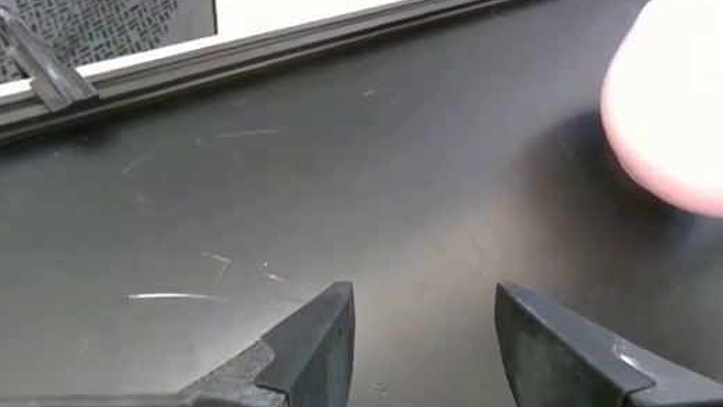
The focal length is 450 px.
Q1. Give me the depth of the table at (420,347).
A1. About 0.26 meters.

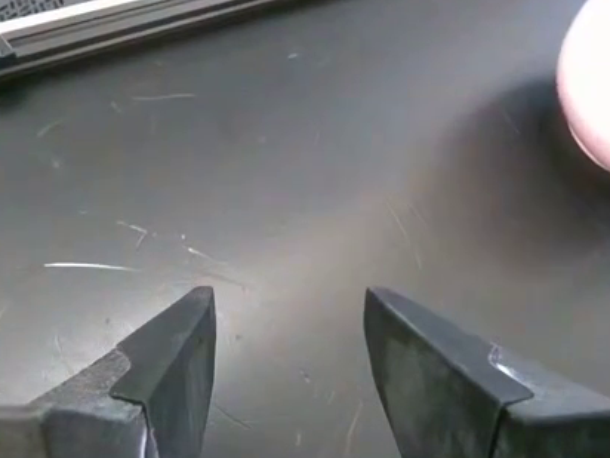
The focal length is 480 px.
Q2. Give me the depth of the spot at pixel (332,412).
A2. About 0.25 meters.

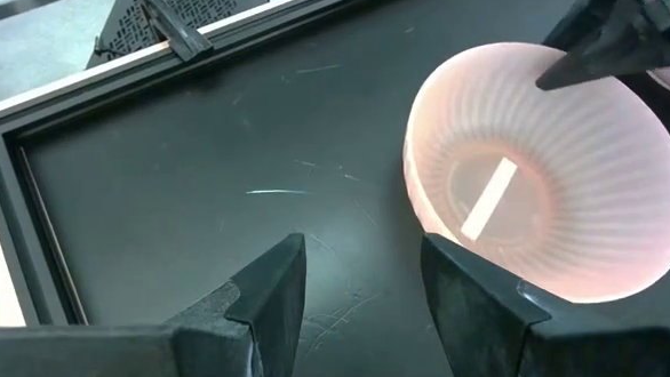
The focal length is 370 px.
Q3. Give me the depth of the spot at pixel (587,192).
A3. About 0.26 meters.

